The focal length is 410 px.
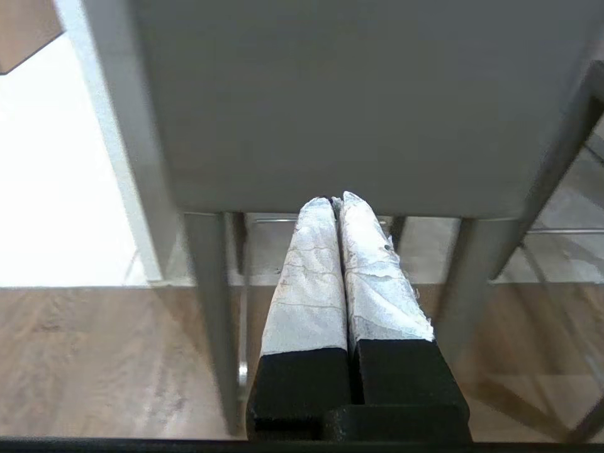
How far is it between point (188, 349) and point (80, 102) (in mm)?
1455

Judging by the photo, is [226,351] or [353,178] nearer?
[353,178]

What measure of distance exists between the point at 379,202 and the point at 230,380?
0.403 meters

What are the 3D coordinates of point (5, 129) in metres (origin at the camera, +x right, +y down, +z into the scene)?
(-1.194, -0.391, 1.622)

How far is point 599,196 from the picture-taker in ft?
4.547

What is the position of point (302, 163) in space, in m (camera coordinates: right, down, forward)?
(0.000, -0.059, 0.391)

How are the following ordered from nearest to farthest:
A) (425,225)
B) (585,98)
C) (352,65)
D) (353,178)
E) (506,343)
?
(352,65), (353,178), (585,98), (506,343), (425,225)

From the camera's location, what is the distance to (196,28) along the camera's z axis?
31.0 centimetres

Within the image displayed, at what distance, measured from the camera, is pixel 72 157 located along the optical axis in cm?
148.3

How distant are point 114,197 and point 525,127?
1240 millimetres

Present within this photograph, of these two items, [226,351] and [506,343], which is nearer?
[226,351]

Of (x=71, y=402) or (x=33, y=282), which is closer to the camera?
(x=71, y=402)

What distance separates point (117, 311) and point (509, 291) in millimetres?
988

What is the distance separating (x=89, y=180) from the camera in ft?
4.518

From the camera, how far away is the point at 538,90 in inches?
13.37

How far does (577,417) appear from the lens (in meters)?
0.821

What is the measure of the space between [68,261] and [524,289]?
121.7cm

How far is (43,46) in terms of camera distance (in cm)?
235.2

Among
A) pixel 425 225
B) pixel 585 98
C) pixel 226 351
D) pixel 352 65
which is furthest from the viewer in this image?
pixel 425 225

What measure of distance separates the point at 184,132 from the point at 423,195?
0.240 meters

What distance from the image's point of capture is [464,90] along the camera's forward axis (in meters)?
0.341

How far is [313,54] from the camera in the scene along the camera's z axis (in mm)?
323

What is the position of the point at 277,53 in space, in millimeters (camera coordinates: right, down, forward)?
(-20, -136, 323)
